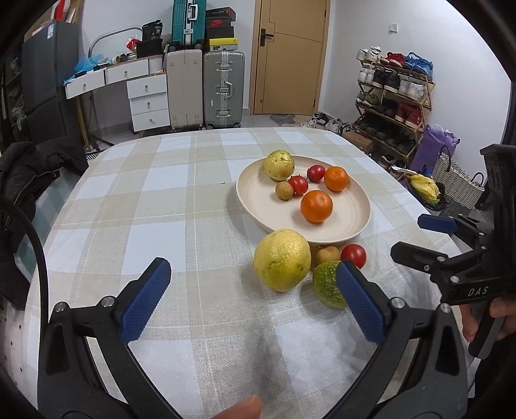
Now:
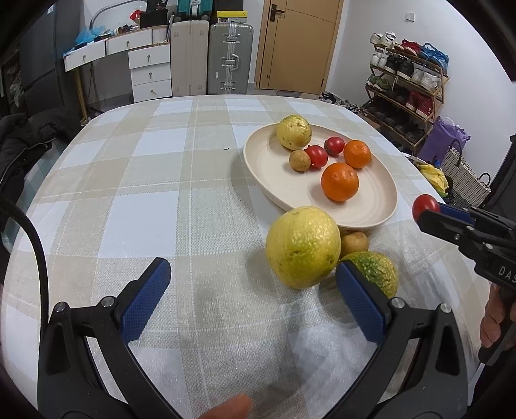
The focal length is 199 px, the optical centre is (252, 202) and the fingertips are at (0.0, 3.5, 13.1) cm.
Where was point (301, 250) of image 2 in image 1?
[277, 261]
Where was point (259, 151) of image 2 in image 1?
[250, 184]
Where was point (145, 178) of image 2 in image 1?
[157, 210]
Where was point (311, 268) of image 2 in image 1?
[285, 274]
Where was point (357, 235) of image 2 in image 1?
[328, 249]
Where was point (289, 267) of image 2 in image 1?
[269, 274]
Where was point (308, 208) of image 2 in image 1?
[284, 230]
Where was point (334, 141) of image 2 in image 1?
[315, 168]
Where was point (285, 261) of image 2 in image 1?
[266, 269]
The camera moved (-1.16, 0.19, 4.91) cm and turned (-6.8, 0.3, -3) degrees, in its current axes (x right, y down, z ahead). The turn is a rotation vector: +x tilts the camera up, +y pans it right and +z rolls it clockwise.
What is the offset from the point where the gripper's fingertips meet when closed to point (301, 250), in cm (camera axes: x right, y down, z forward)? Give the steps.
In image 1: (277, 261)
Lens distortion: small
Without the rotation = (277, 261) rotated by (6.8, -0.3, 3) degrees = (273, 237)
Parallax in x = 273 - 301 = -28 px
Pixels from centre = 273 - 252 = 21 px
Depth = (focal length × move right - pixels from centre × move ahead) / parallax = (199 × (-1.16) - 21 × 4.91) / (-28) = (-230.84 - 103.11) / (-28) = -333.95 / (-28) = 11.9 cm
Right of the camera = (x - centre x) × depth / focal length = (301 - 252) × 11.9 / 199 = 2.9 cm
Down from the camera = (y - centre y) × depth / focal length = (250 - 202) × 11.9 / 199 = 2.9 cm
Offset = (right, down, depth) - fingertips = (2.9, 2.9, 11.9) - (0.0, 3.5, 13.1) = (2.9, -0.6, -1.2) cm
Between the fingers? maybe
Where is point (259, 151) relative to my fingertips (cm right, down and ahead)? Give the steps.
In image 1: (250, 184)
Lens distortion: too large to triangulate
Estimated depth ≈ 24.6 cm
Right of the camera = (x - centre x) × depth / focal length = (259 - 252) × 24.6 / 199 = 0.9 cm
Down from the camera = (y - centre y) × depth / focal length = (151 - 202) × 24.6 / 199 = -6.3 cm
Offset = (right, down, depth) - fingertips = (0.9, -6.3, 24.6) - (0.0, 3.5, 13.1) = (0.9, -9.8, 11.5) cm
Between the fingers? no
